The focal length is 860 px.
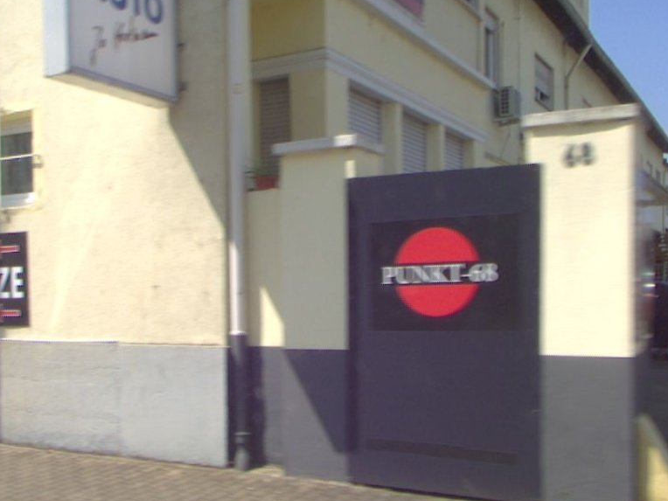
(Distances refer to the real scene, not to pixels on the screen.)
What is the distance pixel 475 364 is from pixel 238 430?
1.89 metres

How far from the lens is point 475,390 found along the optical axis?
216 inches

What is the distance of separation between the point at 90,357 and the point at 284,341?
5.93 ft

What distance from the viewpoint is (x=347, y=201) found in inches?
233

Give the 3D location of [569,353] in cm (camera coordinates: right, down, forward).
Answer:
(139, 60, 530)

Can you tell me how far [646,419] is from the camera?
17.7 ft

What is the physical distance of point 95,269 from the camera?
6.95 metres

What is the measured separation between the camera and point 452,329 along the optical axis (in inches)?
219

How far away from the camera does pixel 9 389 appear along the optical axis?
7290 millimetres

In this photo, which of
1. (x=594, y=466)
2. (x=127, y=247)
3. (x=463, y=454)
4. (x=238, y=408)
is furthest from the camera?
(x=127, y=247)

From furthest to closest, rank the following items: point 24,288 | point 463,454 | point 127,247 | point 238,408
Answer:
point 24,288
point 127,247
point 238,408
point 463,454

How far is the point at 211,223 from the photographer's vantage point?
648cm

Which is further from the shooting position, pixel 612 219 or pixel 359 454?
pixel 359 454

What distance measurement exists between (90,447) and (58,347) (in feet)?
2.84

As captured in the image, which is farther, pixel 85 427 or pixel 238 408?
pixel 85 427

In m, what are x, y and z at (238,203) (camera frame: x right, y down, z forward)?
(-0.73, -0.34, 6.43)

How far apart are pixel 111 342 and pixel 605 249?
12.5 feet

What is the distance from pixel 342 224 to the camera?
19.7 ft

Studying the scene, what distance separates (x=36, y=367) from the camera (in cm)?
715

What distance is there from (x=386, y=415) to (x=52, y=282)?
3194mm

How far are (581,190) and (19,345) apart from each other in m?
4.78

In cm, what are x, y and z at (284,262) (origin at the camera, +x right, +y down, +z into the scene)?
(-36, 9, 620)

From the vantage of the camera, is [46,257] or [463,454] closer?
[463,454]
